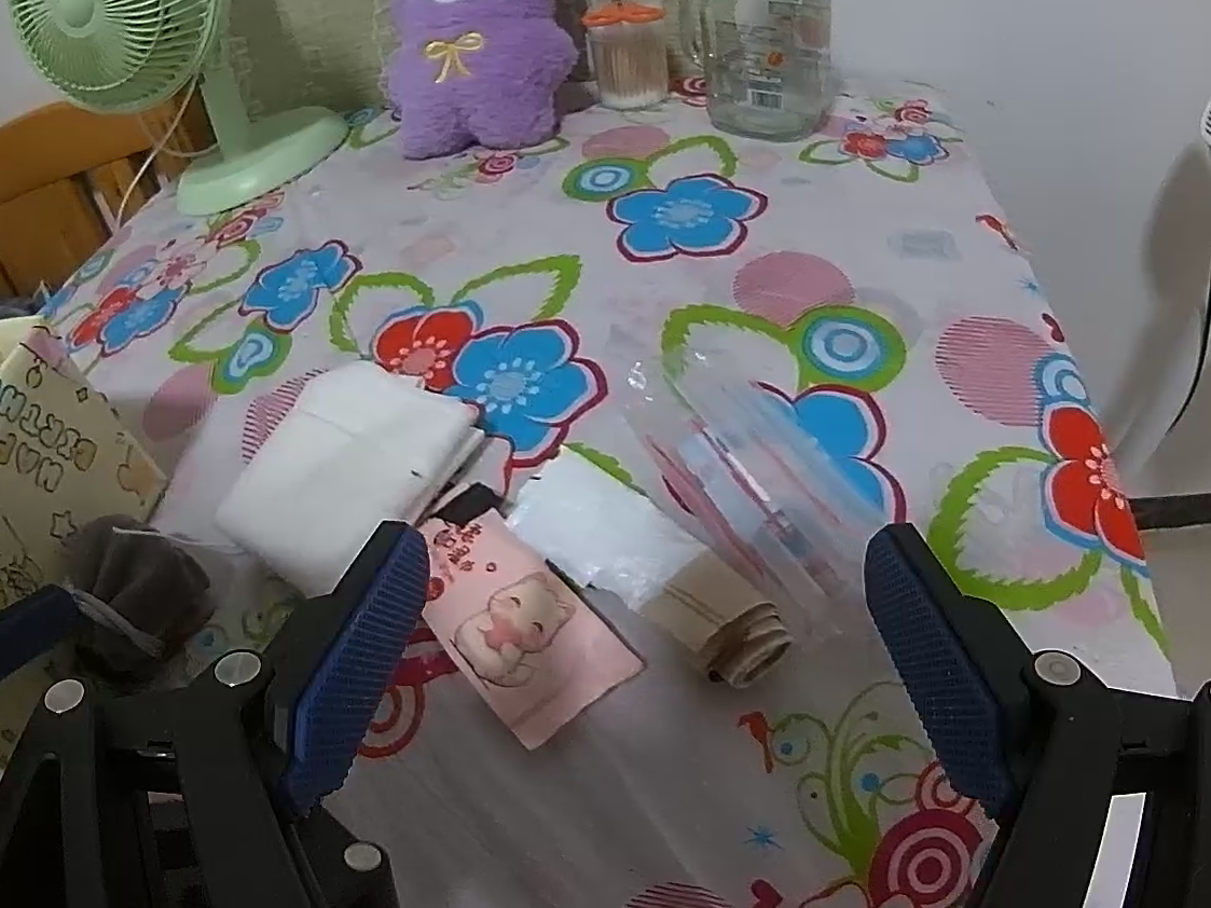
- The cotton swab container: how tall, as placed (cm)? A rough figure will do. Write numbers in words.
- Eight centimetres.
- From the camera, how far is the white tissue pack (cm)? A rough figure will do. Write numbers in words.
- Twenty-one centimetres.
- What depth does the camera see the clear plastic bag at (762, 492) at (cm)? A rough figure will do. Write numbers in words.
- Eighteen centimetres.
